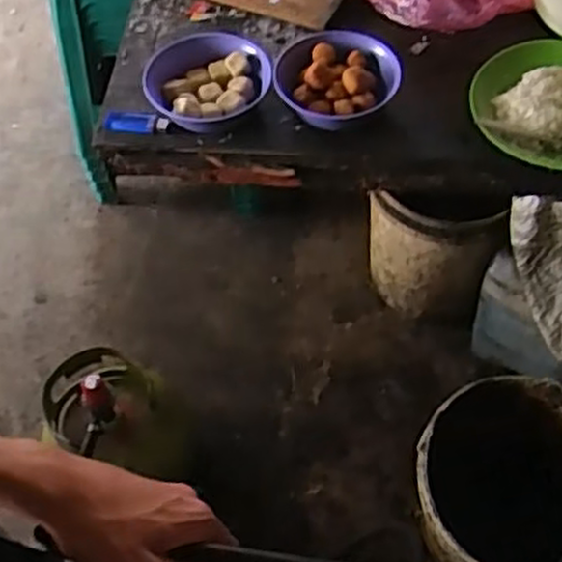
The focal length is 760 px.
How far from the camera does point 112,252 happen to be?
1.80 meters

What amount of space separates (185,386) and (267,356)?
18.0 centimetres

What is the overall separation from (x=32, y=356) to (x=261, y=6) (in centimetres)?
93.6

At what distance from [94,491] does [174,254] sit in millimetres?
1346

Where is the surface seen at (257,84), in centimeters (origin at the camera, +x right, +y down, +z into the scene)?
(-2.8, -23.9, 93.7)

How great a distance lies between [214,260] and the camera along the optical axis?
1.77m

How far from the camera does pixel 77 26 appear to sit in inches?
55.55

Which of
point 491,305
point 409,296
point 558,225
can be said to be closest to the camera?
point 558,225

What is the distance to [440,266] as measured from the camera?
4.701 feet

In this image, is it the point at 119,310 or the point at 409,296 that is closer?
the point at 409,296

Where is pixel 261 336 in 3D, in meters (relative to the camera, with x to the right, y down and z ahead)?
(-0.041, 0.118, 1.622)

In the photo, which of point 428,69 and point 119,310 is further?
point 119,310

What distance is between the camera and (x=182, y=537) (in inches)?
18.98

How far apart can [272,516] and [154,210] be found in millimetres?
807

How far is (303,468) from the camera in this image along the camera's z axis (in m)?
1.47

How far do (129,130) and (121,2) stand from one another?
0.55m

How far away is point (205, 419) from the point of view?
1.49 m

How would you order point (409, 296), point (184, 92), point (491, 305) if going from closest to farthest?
1. point (184, 92)
2. point (491, 305)
3. point (409, 296)

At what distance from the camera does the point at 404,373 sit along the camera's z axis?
1.62 m

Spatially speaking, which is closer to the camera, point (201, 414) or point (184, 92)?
point (184, 92)

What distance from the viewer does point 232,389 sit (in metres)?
1.54

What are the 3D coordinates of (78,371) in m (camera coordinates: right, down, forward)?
(-0.344, 0.155, 1.326)

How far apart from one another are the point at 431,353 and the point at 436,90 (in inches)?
32.02
